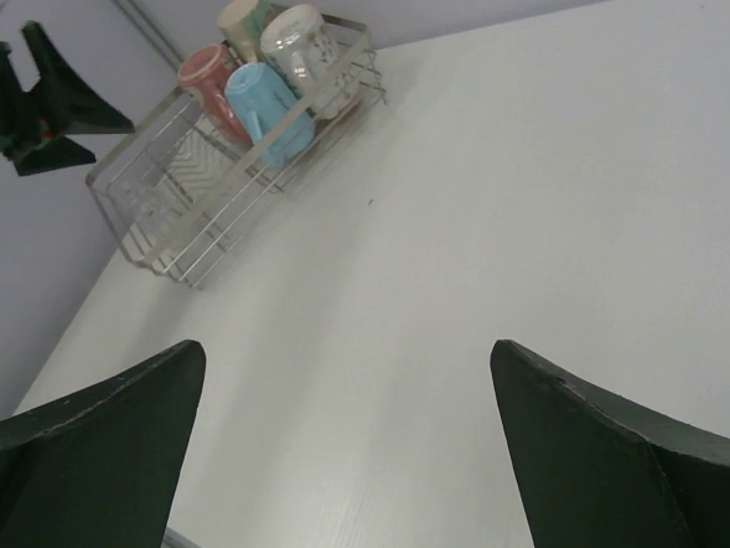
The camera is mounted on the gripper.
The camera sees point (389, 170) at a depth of 0.597 metres.
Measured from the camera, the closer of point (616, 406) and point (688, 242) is point (616, 406).
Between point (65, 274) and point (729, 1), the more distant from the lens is point (65, 274).
